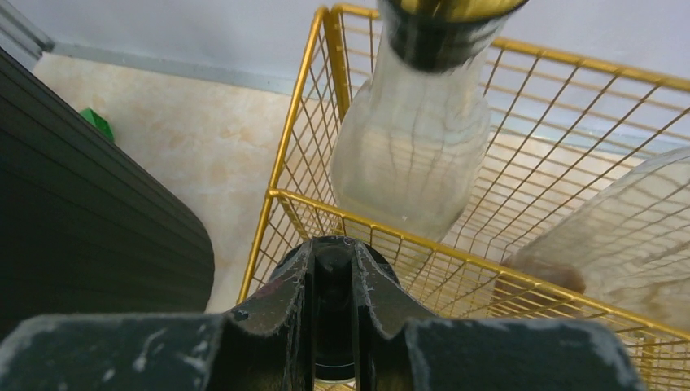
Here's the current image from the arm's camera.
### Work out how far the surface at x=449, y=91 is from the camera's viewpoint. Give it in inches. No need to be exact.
I'd estimate 4 in.

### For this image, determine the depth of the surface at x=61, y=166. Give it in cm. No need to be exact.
Close to 17 cm.

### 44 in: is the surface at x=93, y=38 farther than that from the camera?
No

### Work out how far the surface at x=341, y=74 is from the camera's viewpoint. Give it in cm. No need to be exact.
It's 18 cm away.

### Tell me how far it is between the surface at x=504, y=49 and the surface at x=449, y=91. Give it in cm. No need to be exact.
Close to 6 cm.

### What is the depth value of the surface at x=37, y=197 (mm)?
Its depth is about 153 mm.

